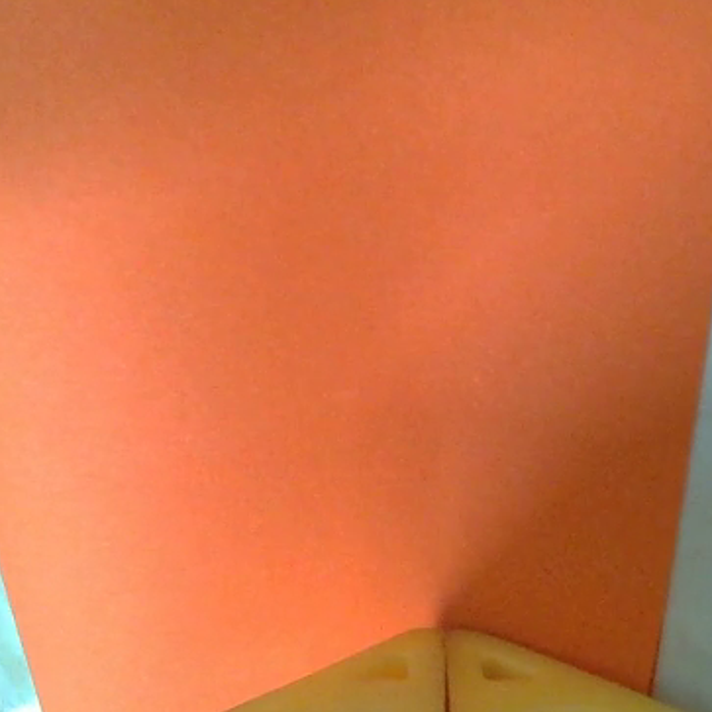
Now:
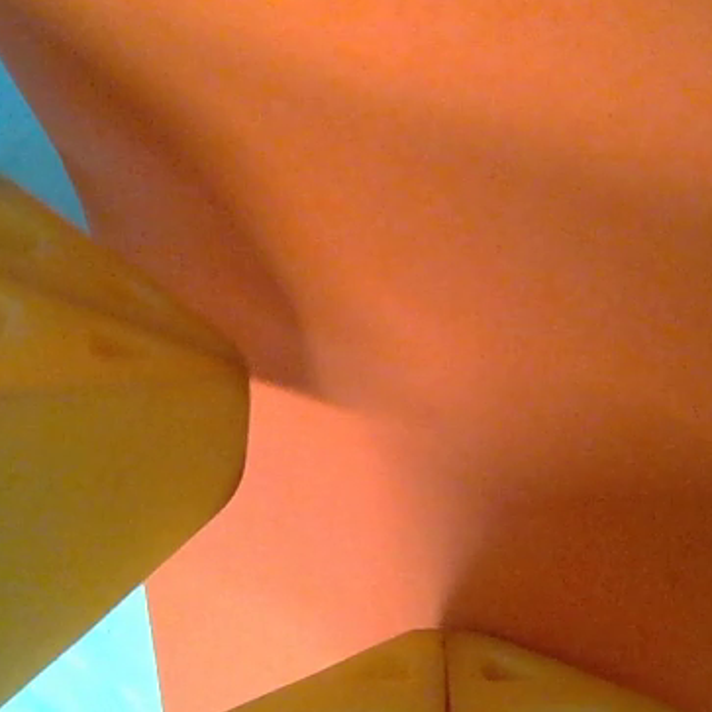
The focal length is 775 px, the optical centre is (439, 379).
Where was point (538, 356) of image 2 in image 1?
[390, 597]
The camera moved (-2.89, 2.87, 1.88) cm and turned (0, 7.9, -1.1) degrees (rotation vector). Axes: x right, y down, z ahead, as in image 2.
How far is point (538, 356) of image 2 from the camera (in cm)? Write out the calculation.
Match in image 1: (390, 597)
Lens distortion: small
Without the rotation = (390, 597) rotated by (0, -7.9, 1.1) degrees = (277, 599)
Disparity in x = 277 - 538 = -261 px
Pixels from centre = 277 - 439 = -162 px
Depth = (focal length × move right - pixels from centre × move ahead) / disparity = (775 × (-2.89) - (-162) × 1.88) / (-261) = (-2239.75 - (-304.56)) / (-261) = -1935.19 / (-261) = 7.4 cm
